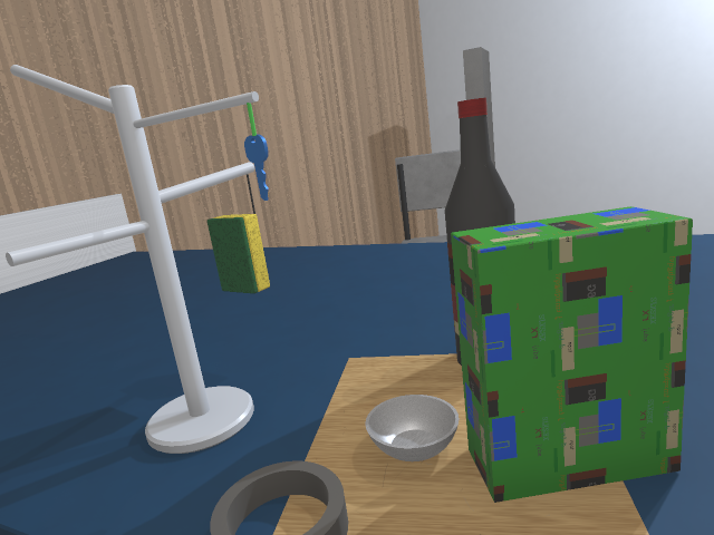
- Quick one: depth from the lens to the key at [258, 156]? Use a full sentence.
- The key at [258, 156] is at a depth of 377 millimeters.
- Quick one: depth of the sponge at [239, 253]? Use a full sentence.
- The sponge at [239, 253] is at a depth of 584 millimeters.
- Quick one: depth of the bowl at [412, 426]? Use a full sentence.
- The bowl at [412, 426] is at a depth of 461 millimeters.
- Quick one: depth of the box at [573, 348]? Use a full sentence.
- The box at [573, 348] is at a depth of 335 millimeters.
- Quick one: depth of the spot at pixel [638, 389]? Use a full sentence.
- The spot at pixel [638, 389] is at a depth of 348 millimeters.
